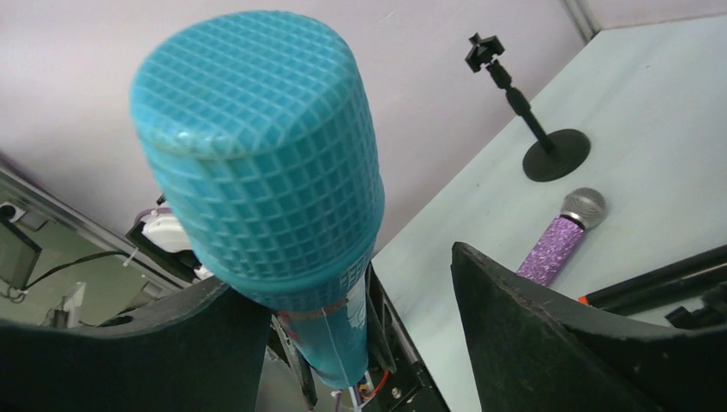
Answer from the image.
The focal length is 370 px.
The image puts the purple glitter microphone at [561, 236] at a depth of 46.6 centimetres.
